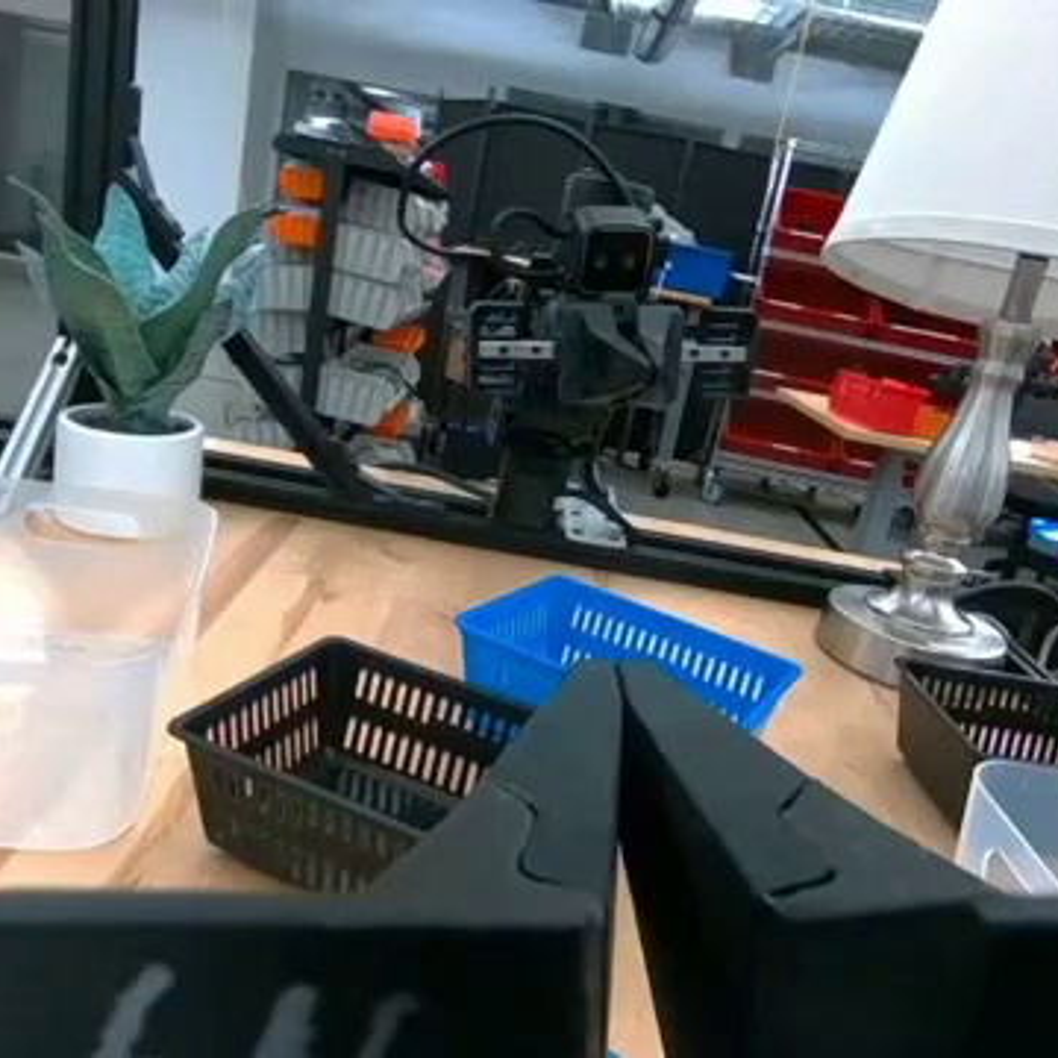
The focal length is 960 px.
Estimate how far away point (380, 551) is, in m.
0.714
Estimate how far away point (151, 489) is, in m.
0.640
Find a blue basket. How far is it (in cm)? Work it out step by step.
Pixel: (556, 621)
Edges: (458, 629), (796, 672)
Span in pixels = √((796 - 458)² + (672 - 629)²) = 341 px
True span ≈ 17.7 cm
Distance = focal length · true span / span in pixels = 960 · 17.7 / 341 = 49.8 cm
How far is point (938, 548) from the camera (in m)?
0.656
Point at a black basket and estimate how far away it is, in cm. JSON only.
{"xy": [348, 745], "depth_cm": 43.1}
